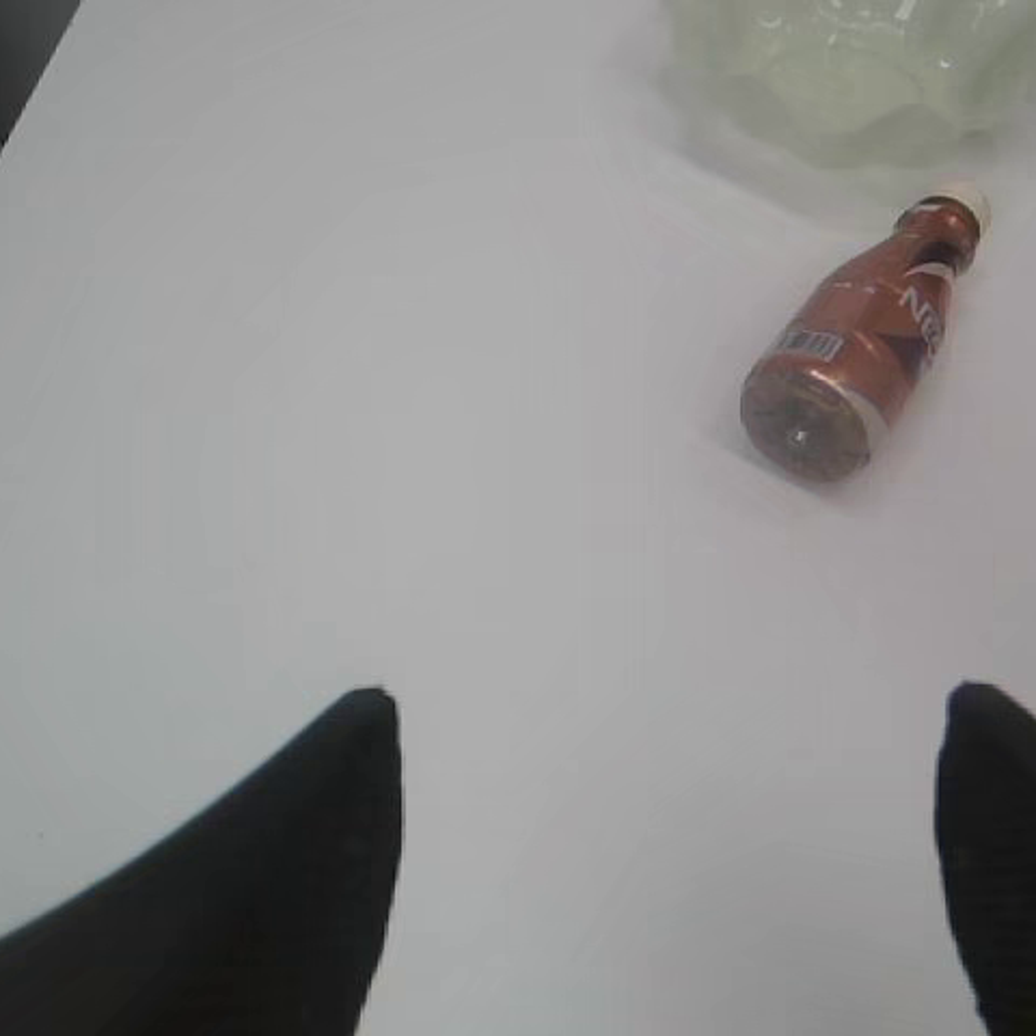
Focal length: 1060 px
**Question:** open gripper how much for the coffee bottle (centimetres)? Just the number.
**Answer:** 5.3

**Question:** Estimate the camera's range to the coffee bottle. In centimetres, please. Just the number.
**Answer:** 39.1

